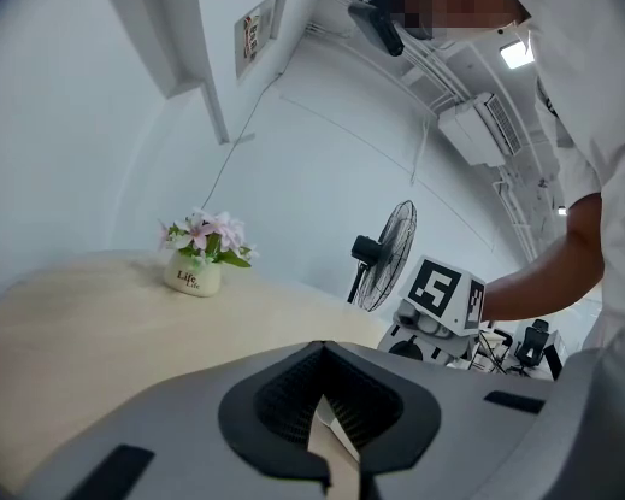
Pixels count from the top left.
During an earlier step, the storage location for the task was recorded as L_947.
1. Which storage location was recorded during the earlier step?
L_947
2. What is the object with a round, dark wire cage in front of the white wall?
It is an electric fan.
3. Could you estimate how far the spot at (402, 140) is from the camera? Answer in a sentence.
From the lens, the spot at (402, 140) is about 182cm away.
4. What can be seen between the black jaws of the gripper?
A narrow, pale object with a pointed tip is visible between the jaws.
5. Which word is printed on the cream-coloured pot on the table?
The word "Life".
